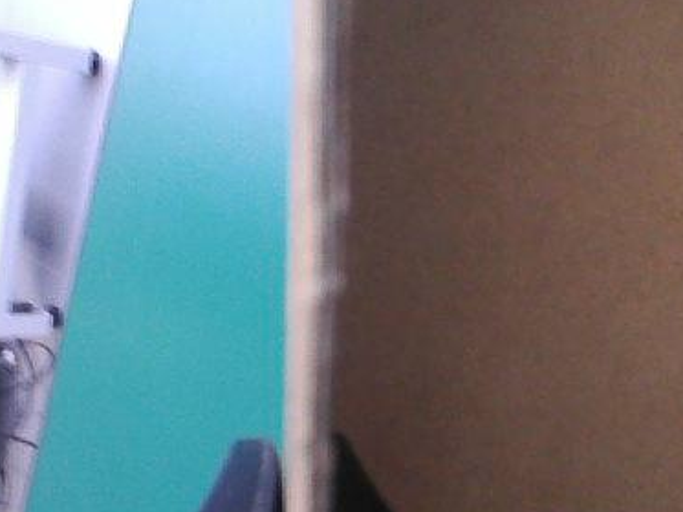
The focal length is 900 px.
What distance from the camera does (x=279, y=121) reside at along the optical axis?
1.280 ft

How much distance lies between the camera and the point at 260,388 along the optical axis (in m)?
0.40

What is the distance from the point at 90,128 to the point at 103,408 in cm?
131.1

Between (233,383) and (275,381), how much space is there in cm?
2.6

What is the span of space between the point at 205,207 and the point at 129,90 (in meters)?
0.08

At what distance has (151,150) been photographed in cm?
44.2

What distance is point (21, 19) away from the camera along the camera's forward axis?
73.50 inches

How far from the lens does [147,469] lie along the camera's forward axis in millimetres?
445

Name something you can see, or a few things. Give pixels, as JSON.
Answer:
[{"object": "box", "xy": [581, 238]}]

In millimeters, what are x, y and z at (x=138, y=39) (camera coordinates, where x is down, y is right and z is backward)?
(-108, -101, -446)

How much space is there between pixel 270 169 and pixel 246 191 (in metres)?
0.02

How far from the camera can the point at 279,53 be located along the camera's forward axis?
0.39 m

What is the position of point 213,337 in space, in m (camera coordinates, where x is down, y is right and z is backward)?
(0.038, -0.059, -0.415)

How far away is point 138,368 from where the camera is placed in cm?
45.0

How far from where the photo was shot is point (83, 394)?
0.48 m
